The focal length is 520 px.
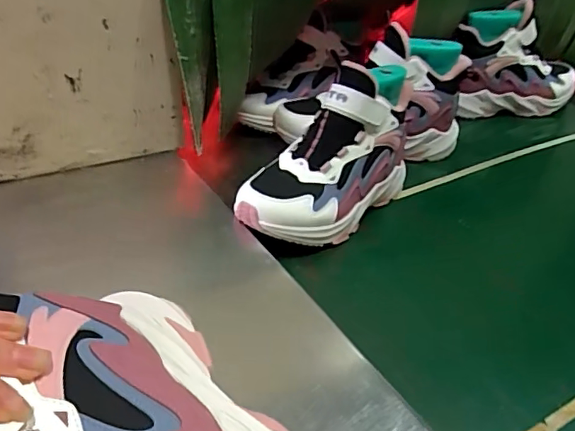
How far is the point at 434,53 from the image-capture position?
2.224 ft

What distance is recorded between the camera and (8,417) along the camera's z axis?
18.3cm

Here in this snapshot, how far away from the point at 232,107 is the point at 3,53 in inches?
9.72

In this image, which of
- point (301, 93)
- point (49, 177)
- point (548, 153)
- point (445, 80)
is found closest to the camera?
point (49, 177)

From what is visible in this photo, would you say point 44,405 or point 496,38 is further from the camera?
point 496,38

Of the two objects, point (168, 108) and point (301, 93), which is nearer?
point (168, 108)

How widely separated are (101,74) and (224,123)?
159 millimetres

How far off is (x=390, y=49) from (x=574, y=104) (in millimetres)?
449

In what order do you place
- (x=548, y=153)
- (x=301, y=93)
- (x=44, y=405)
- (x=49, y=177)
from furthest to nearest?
(x=548, y=153), (x=301, y=93), (x=49, y=177), (x=44, y=405)

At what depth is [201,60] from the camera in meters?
0.614

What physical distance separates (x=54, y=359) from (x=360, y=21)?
0.687 metres

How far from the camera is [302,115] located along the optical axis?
0.688 metres

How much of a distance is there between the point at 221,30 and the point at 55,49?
0.596 ft

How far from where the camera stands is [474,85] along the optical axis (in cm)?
83.2

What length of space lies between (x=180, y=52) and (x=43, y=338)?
0.411 meters

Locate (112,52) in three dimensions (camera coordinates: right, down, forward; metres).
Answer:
(-0.178, -0.163, 0.560)

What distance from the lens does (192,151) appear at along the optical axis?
0.648m

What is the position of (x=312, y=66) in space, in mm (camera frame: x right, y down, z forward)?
(35, -205, 770)

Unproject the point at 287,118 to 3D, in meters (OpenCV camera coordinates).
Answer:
(0.000, -0.121, 0.695)

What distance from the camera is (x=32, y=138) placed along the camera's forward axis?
55.4 centimetres

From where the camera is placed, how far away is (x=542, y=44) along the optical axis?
880 millimetres

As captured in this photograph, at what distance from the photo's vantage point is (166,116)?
2.035 feet

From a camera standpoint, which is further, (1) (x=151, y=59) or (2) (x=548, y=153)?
(2) (x=548, y=153)
